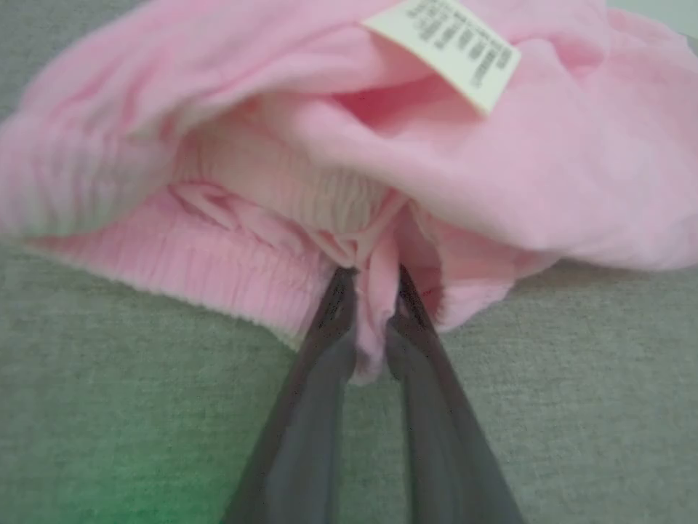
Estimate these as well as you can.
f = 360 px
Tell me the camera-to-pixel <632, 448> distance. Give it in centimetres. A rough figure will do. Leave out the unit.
9
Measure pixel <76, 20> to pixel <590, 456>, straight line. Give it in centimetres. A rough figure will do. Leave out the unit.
20
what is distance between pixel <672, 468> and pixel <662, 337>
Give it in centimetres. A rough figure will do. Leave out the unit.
4
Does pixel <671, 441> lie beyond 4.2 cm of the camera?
Yes
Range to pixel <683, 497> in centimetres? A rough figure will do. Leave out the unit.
9
